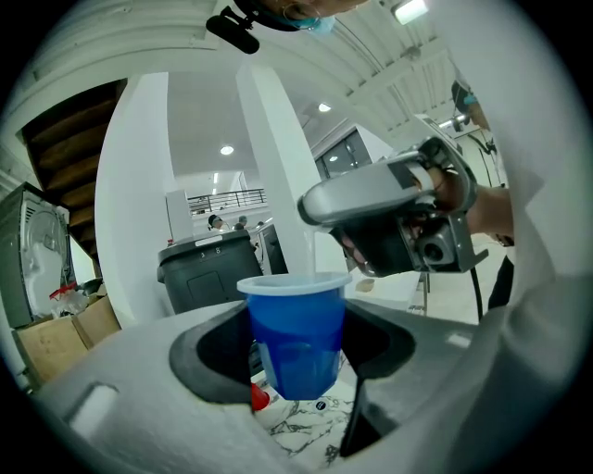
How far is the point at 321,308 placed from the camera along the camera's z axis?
0.081m

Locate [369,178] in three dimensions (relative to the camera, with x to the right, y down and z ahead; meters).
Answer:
(0.043, -0.035, 0.076)

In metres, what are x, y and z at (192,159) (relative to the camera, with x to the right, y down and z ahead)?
(-3.358, -2.421, 3.482)

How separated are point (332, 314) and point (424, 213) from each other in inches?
4.80

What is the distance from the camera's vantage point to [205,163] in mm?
3911

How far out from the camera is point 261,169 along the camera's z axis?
69.6 centimetres

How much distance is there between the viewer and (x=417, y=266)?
111mm

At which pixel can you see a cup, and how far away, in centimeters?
[295, 334], 7.8 centimeters

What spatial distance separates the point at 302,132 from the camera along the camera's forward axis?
64.4 centimetres

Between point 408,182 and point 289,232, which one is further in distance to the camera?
point 289,232

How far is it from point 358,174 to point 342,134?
17.735 feet

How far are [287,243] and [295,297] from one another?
1.928 ft

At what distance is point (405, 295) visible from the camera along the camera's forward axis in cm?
52.1

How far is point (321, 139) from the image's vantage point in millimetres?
4523

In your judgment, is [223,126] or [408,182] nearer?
[408,182]

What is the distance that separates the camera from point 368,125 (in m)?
1.844

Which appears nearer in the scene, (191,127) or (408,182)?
(408,182)

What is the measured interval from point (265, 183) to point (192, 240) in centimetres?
45.5

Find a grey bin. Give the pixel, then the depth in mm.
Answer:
[206,269], 576 mm
